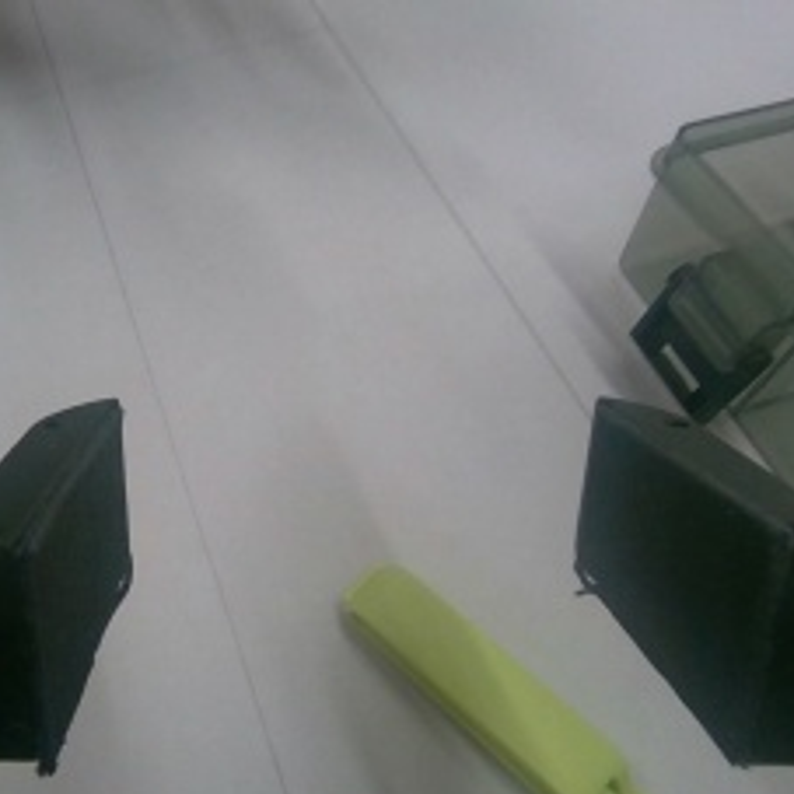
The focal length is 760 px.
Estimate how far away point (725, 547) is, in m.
0.073
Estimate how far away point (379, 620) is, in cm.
14.1
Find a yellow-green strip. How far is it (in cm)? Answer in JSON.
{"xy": [491, 694], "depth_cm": 13.3}
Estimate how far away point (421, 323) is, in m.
0.189
